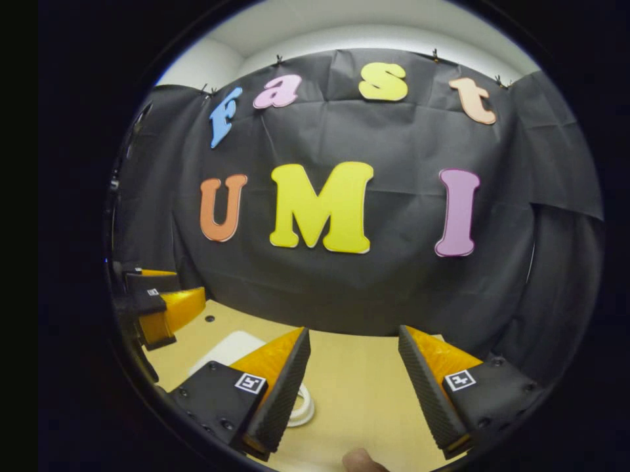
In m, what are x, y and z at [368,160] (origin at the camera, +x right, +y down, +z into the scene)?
(0.155, -0.269, 0.614)

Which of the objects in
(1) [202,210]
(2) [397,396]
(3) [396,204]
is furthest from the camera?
(1) [202,210]

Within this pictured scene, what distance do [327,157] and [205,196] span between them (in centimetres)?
55.7

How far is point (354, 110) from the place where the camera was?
602 millimetres

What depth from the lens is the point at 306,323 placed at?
2.535 feet

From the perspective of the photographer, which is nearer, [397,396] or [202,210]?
[397,396]

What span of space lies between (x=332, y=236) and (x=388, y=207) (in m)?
0.20

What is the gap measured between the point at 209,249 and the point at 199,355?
0.51 metres

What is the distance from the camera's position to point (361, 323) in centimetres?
71.0

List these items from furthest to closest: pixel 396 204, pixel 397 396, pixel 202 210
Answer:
pixel 202 210 > pixel 396 204 > pixel 397 396

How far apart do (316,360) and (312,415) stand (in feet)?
0.82

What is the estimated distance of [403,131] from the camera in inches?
22.57

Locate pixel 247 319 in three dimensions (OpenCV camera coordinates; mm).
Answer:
(-306, 392, 828)

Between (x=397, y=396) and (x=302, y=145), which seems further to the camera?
(x=302, y=145)

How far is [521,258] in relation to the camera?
0.52 m

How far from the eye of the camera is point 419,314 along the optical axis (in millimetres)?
643

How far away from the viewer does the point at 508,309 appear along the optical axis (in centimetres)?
55.3

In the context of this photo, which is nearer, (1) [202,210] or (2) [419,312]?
(2) [419,312]

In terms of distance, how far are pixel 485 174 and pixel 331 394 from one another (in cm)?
90.3

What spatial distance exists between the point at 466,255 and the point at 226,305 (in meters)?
1.04

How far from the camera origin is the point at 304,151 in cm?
67.2

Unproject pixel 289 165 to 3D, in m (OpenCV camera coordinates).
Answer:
(-0.094, -0.270, 0.691)

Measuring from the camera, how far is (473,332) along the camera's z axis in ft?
1.96
